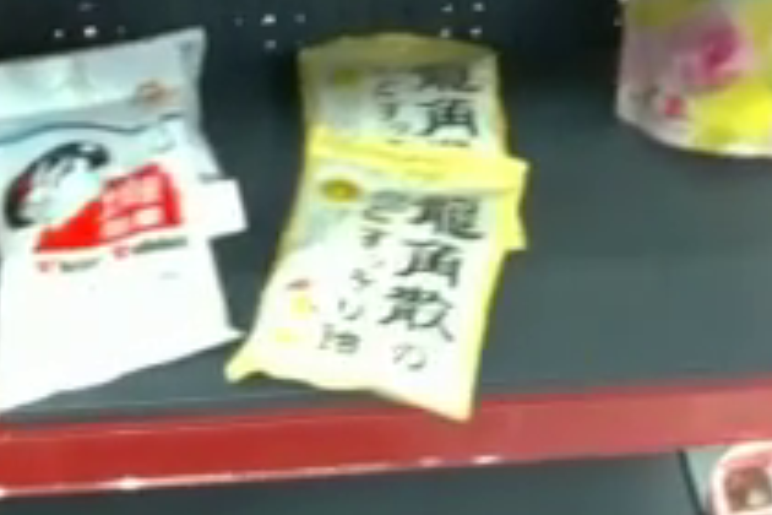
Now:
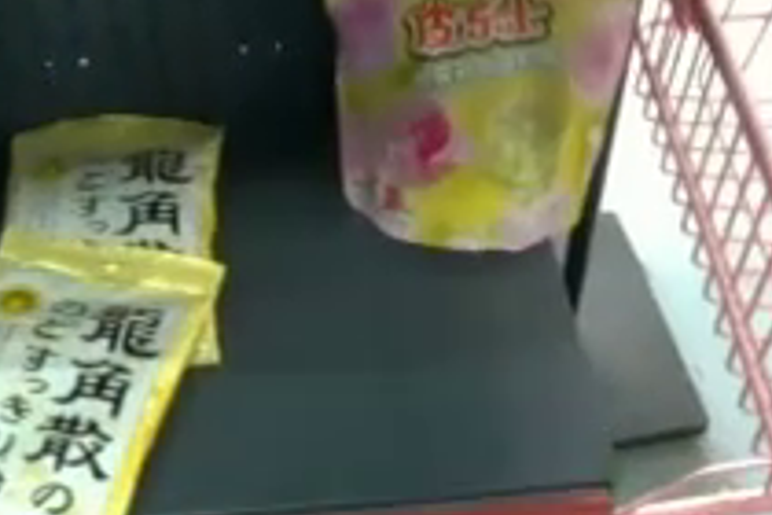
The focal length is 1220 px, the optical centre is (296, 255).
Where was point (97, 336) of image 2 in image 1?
[422, 220]
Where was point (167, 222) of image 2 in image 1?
[464, 125]
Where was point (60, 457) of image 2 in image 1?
[410, 322]
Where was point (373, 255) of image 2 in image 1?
[645, 161]
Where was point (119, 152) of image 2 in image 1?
[407, 65]
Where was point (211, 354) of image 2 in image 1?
[519, 242]
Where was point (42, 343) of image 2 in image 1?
[374, 225]
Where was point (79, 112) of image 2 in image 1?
[357, 30]
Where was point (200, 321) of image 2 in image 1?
[509, 211]
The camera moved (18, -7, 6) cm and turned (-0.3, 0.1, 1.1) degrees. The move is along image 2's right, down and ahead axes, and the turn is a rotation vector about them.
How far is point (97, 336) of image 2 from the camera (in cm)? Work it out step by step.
Match in image 1: (422, 220)
Lens distortion: small
With the camera's turn undone = (422, 220) rotated by (0.3, -0.1, -1.1) degrees = (419, 211)
Parallax in x = 419 - 97 = 322 px
Pixels from centre = 419 - 296 = 123 px
Depth = (focal length * move right - pixels from centre * move ahead) / parallax = (1220 * 18 - 123 * 6) / 322 = (21960 - 738) / 322 = 21222 / 322 = 65.9 cm
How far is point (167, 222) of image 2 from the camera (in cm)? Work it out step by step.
Match in image 1: (464, 125)
Lens distortion: small
With the camera's turn undone = (464, 125) rotated by (0.3, -0.1, -1.1) degrees = (459, 115)
Parallax in x = 459 - 167 = 292 px
Pixels from centre = 459 - 296 = 163 px
Depth = (focal length * move right - pixels from centre * move ahead) / parallax = (1220 * 18 - 163 * 6) / 292 = (21960 - 978) / 292 = 20982 / 292 = 71.9 cm
